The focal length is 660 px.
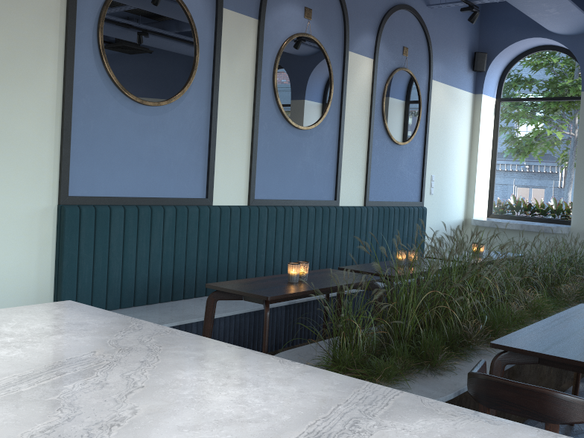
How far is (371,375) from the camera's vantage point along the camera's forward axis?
3.09 meters

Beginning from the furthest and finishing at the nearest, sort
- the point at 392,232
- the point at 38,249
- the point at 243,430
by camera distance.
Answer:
1. the point at 392,232
2. the point at 38,249
3. the point at 243,430

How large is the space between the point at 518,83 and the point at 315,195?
4.30m

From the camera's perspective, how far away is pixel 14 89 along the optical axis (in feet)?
12.8

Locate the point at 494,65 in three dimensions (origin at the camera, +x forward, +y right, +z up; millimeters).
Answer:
(8759, 2729, 2077)

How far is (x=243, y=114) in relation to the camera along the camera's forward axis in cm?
539

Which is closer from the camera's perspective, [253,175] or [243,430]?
[243,430]

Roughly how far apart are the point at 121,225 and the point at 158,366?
353 cm

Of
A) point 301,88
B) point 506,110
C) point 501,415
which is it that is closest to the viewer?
point 501,415

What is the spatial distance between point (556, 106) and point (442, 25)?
6.66ft

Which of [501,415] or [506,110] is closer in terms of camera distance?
[501,415]

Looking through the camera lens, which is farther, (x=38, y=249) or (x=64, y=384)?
(x=38, y=249)

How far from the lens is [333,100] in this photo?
6328 mm

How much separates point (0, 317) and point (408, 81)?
21.5 ft

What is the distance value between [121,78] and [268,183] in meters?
1.68

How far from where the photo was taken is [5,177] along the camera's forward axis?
3.92m

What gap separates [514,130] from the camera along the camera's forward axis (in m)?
8.99

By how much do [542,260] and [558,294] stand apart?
0.31 m

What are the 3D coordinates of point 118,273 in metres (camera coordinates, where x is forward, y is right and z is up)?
(4.49, -1.15, -0.36)

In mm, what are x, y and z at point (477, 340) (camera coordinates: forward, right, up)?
(3671, 1044, -681)

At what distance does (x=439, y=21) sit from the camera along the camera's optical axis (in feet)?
25.8

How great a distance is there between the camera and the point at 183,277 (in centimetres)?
494

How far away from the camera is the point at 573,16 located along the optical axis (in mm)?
7261
